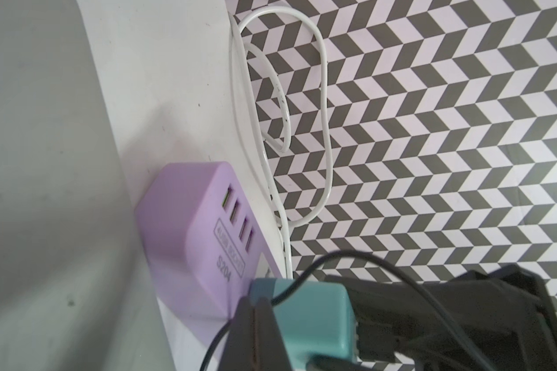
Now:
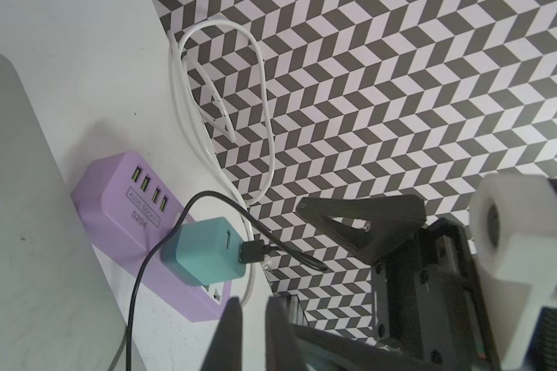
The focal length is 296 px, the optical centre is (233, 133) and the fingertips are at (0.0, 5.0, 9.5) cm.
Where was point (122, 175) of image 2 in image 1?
[213, 201]
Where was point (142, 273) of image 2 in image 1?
[216, 347]
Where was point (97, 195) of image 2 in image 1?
[178, 231]
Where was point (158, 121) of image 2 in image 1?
[219, 117]
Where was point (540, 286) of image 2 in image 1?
out of view
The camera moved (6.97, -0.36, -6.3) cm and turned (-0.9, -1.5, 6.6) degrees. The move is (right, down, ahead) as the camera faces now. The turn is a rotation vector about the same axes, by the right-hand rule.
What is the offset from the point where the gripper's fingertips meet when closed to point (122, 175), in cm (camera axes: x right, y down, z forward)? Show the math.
Same point in image 1: (213, 201)
Lens distortion: small
Without the rotation = (213, 201) rotated by (0.9, 1.5, -6.6) degrees = (228, 197)
Disparity in x = 228 − 122 = 106 px
Pixels from centre = 228 − 233 = -5 px
Depth = (focal length × move right − pixels from centre × move ahead) / disparity = (296 × 6.97 − (-5) × (-6.3)) / 106 = (2063.12 − 31.5) / 106 = 2031.62 / 106 = 19.2 cm
Right of the camera = (x − centre x) × depth / focal length = (122 − 233) × 19.2 / 296 = -7.2 cm
Down from the camera = (y − centre y) × depth / focal length = (175 − 133) × 19.2 / 296 = 2.7 cm
Offset = (right, down, depth) − fingertips = (-7.2, 2.7, 19.2) − (0.0, 5.0, 9.5) = (-7.2, -2.3, 9.7) cm
Would the fingertips close on that exact spot? no
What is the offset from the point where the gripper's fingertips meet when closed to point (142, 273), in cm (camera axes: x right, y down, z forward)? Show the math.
Same point in image 1: (216, 347)
Lens distortion: small
Without the rotation = (216, 347) rotated by (0.9, 1.5, -6.6) degrees = (248, 340)
Disparity in x = 248 − 142 = 106 px
Pixels from centre = 248 − 233 = 15 px
Depth = (focal length × move right − pixels from centre × move ahead) / disparity = (296 × 6.97 − 15 × (-6.3)) / 106 = (2063.12 − (-94.5)) / 106 = 2157.62 / 106 = 20.4 cm
Right of the camera ≈ -6.3 cm
Down from the camera ≈ 9.1 cm
Offset = (right, down, depth) − fingertips = (-6.3, 9.1, 20.4) − (0.0, 5.0, 9.5) = (-6.3, 4.1, 10.9) cm
Would the fingertips close on that exact spot? no
